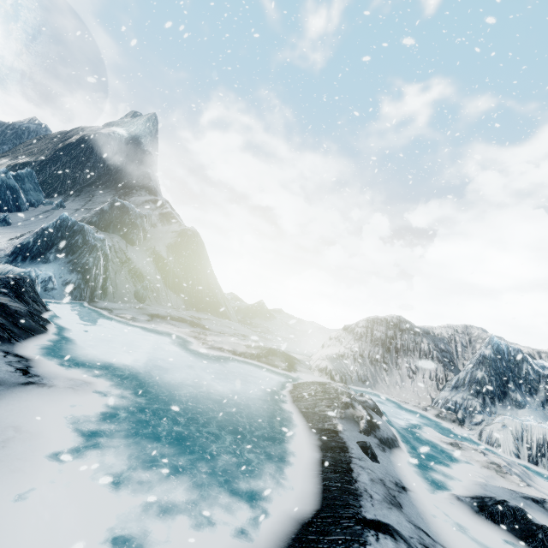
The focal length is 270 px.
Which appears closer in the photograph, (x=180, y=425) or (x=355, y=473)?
(x=355, y=473)

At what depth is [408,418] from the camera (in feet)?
43.2

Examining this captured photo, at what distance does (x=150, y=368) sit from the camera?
10.3 m

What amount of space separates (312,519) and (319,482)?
118 centimetres

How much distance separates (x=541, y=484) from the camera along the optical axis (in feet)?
28.7

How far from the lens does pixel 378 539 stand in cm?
385

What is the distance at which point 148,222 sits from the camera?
3516 centimetres

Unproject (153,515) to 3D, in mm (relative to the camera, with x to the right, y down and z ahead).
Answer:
(-1749, 3503, 3982)

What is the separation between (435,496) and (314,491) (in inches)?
134

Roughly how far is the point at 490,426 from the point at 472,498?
7.60 metres

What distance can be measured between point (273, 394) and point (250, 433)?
3703 mm

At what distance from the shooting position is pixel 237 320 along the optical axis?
38875mm

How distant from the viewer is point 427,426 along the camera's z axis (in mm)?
11859

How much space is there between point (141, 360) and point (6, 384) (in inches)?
210

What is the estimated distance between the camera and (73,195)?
3697 cm

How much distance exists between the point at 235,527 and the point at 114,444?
2816 mm

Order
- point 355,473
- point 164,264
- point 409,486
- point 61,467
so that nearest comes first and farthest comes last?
point 61,467, point 355,473, point 409,486, point 164,264

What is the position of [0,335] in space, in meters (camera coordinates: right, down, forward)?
(-8.06, 1.80, 8.07)

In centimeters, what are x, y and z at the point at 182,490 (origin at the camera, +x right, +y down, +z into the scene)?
(-154, 366, 464)

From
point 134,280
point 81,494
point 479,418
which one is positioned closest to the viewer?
point 81,494

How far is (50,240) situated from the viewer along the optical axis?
20.9m

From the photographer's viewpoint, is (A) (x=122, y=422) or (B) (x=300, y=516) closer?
(B) (x=300, y=516)

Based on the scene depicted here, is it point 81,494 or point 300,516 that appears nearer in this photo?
point 81,494
